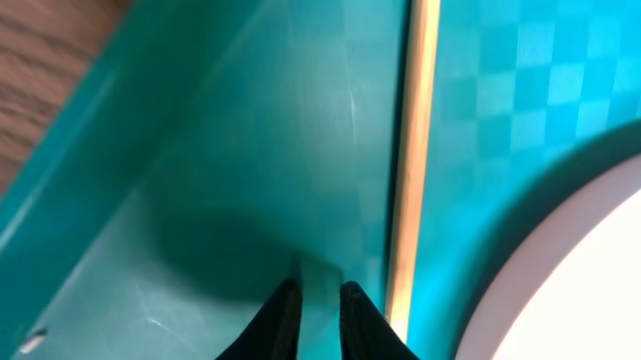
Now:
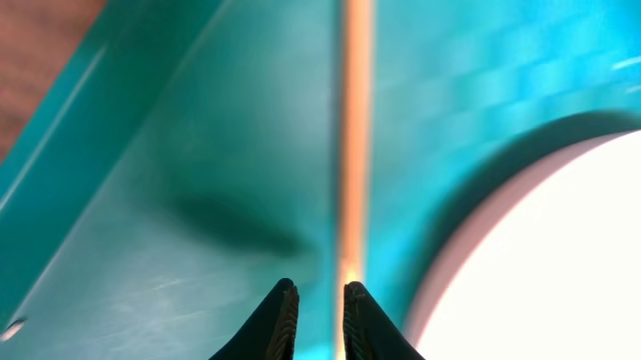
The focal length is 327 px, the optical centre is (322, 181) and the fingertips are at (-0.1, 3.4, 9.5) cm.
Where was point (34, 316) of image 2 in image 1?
[56, 330]
